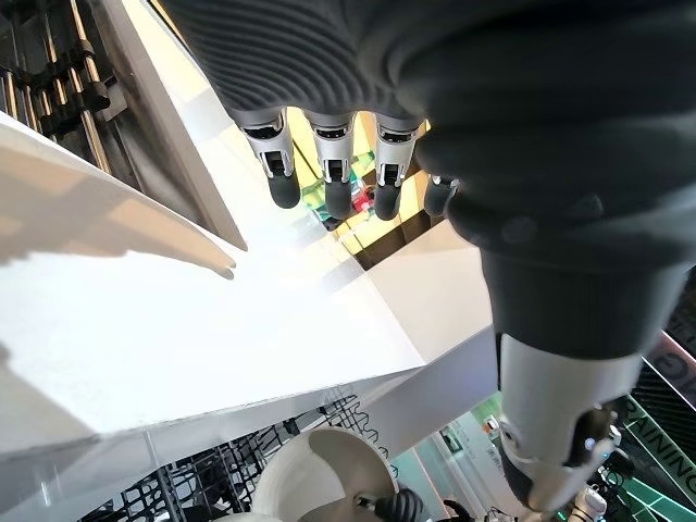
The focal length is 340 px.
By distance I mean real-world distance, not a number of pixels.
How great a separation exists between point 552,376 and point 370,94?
0.270 feet

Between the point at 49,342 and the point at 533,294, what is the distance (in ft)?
0.375

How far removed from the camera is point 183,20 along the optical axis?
7.0cm

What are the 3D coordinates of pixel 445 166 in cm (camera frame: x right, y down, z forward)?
(1.7, -2.2, 6.5)

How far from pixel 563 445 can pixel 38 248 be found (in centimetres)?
16.9

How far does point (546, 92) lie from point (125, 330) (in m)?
0.125

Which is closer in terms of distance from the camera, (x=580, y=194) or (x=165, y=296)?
(x=580, y=194)

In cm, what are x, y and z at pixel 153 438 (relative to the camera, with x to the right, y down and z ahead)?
(-6.7, 5.2, 11.3)

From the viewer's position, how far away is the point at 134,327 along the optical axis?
0.370 ft

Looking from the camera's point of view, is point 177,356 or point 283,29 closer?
point 283,29

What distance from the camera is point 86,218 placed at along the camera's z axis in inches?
4.98

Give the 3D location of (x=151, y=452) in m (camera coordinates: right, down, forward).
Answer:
(-0.080, 0.068, 0.134)

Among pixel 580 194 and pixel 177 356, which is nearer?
pixel 580 194

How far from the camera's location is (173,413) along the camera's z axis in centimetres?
10.6

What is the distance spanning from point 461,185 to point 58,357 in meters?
0.103

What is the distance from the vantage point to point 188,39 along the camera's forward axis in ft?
0.249

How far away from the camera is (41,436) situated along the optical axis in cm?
7.2

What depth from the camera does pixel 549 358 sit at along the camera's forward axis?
80 mm

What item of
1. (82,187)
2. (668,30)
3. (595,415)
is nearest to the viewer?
(668,30)

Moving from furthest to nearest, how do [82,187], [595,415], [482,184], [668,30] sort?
[82,187] → [595,415] → [482,184] → [668,30]

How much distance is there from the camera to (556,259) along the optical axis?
6.2 cm

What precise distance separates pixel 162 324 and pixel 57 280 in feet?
0.117

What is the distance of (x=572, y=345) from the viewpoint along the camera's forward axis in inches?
2.89
